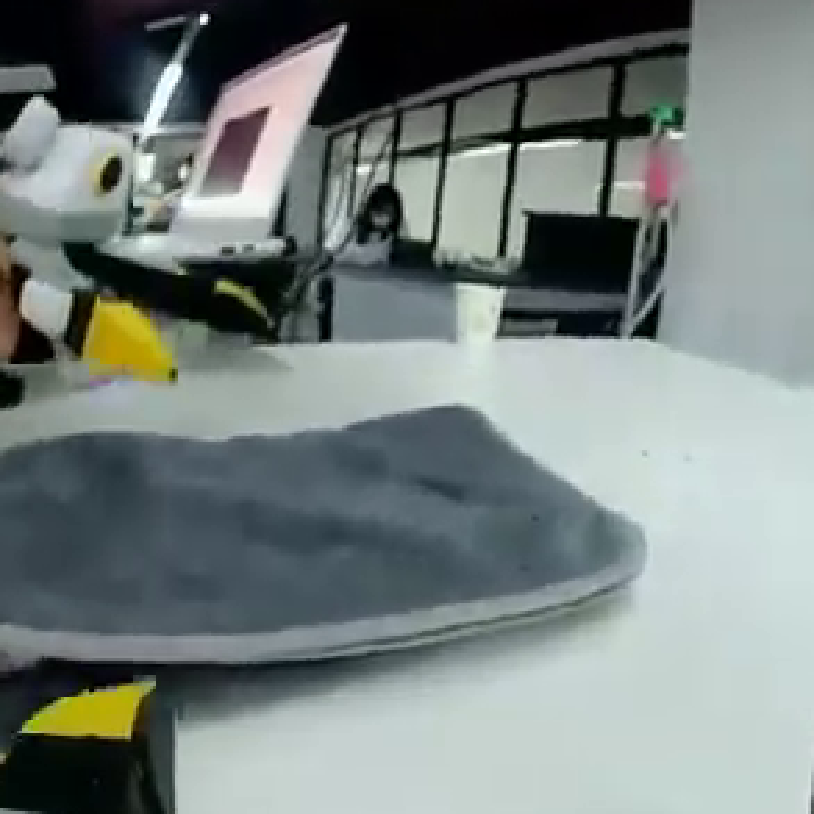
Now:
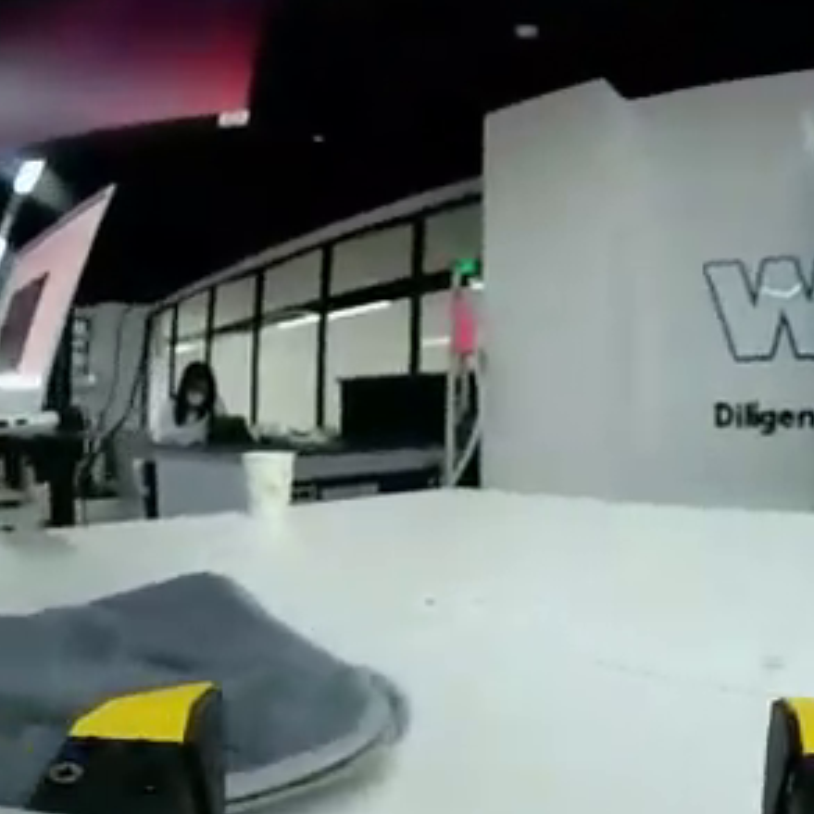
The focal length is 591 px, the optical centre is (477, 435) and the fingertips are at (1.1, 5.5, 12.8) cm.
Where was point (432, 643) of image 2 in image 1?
[651, 496]
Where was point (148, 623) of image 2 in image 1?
[413, 450]
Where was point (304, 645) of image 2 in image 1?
[559, 482]
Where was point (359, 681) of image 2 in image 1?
[615, 520]
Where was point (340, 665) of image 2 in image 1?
[592, 504]
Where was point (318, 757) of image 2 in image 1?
[585, 584]
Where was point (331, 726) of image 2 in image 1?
[597, 557]
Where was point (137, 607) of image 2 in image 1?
[398, 434]
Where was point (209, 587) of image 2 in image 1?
[464, 420]
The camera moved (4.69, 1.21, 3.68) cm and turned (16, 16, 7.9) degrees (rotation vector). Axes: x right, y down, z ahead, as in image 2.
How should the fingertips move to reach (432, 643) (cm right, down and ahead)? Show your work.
In image 1: (651, 496)
Lens distortion: too large to triangulate
Estimated depth ~ 32.9 cm
Right of the camera ~ -2.7 cm
Down from the camera ~ 12.1 cm
From the fingertips = (right, down, depth) - fingertips = (-2.7, 12.1, 32.9) - (1.1, 5.5, 12.8) = (-3.8, 6.6, 20.1) cm
Is that point where the fingertips would close? no
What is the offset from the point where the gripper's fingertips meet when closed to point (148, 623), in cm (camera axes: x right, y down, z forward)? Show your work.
In image 1: (413, 450)
Lens distortion: too large to triangulate
Estimated depth ~ 24.0 cm
Right of the camera ~ -15.7 cm
Down from the camera ~ 9.0 cm
From the fingertips = (right, down, depth) - fingertips = (-15.7, 9.0, 24.0) - (1.1, 5.5, 12.8) = (-16.8, 3.5, 11.2) cm
Is that point where the fingertips would close? no
